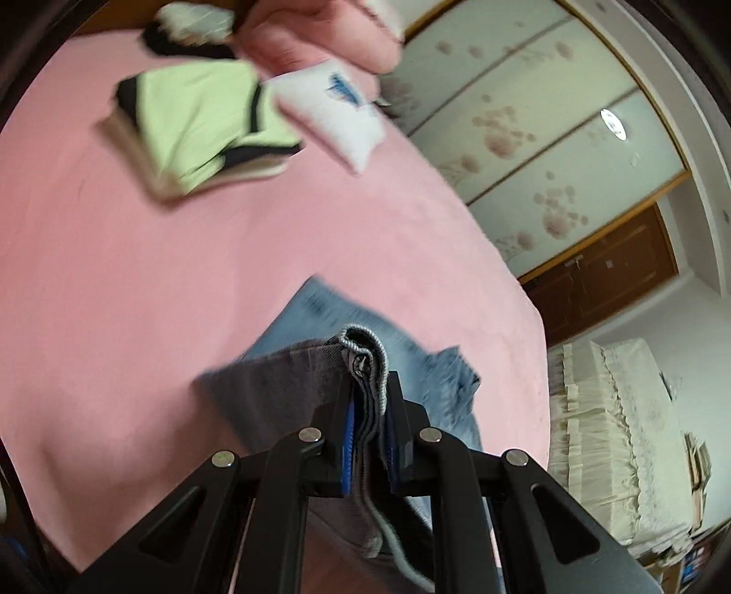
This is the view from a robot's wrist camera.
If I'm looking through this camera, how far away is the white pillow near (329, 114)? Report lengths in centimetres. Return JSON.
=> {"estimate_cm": 57.5}
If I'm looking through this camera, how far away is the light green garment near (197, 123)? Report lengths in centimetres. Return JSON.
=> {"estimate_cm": 26.4}
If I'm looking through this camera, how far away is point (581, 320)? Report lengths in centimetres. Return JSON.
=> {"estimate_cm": 226.2}
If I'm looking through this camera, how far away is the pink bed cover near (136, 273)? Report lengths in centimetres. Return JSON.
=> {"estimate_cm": 23.4}
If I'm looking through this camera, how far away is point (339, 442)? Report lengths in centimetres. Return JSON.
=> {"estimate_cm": 7.3}
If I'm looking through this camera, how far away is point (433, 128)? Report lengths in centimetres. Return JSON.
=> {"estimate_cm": 166.8}
